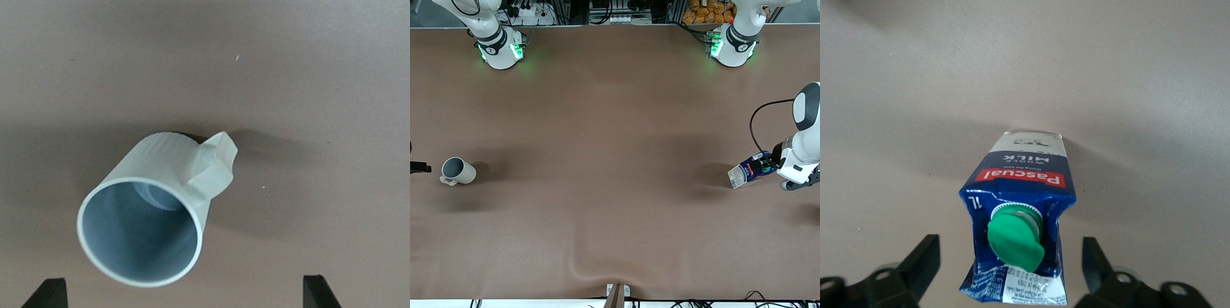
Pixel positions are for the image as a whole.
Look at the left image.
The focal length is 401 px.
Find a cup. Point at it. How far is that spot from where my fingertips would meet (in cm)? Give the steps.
Where the fingertips would meet: pixel (186, 282), depth: about 16.4 cm
Cup: pixel (155, 213), depth: about 35.5 cm
Forward = object depth - fingertip depth = 35.5 - 16.4 = 19.1 cm
Right of the fingertips: about -4.0 cm
Down from the fingertips: about 0.8 cm
Straight-line distance = sqrt(forward^2 + right^2 + down^2) = sqrt(19.1^2 + (-4.0)^2 + 0.8^2) = 19.5 cm
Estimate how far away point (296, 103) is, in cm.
31.8
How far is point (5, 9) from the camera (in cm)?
32.2
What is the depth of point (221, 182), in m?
0.269
